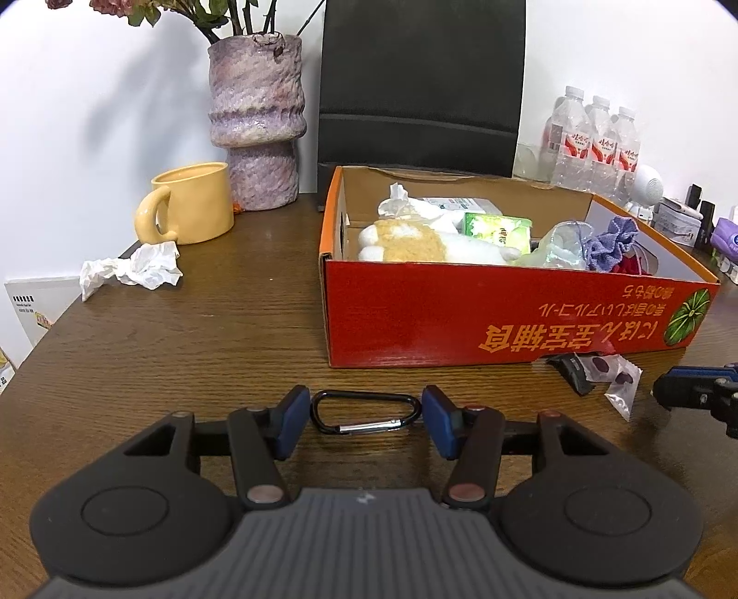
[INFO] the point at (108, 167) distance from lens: 47.0 centimetres
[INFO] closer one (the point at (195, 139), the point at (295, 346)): the point at (295, 346)
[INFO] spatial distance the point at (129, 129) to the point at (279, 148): 32.7 centimetres
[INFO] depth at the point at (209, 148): 47.7 centimetres
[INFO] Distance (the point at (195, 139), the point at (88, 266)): 32.6 centimetres
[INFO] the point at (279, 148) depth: 40.5 centimetres
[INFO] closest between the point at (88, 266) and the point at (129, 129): the point at (88, 266)
